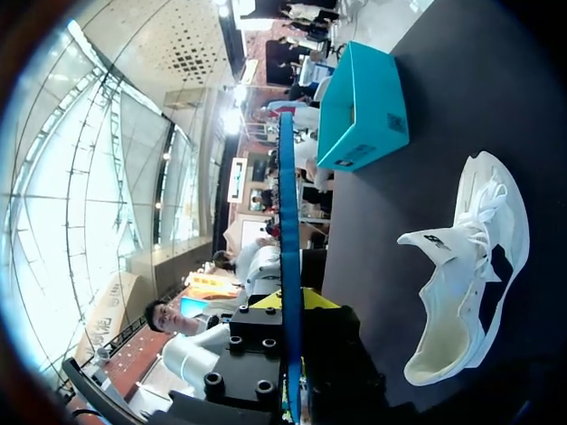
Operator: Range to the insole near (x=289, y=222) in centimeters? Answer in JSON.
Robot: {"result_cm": 8}
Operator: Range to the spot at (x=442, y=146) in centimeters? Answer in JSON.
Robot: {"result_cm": 23}
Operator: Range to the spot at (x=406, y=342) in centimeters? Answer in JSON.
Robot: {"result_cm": 26}
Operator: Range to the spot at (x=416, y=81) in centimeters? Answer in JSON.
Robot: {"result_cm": 27}
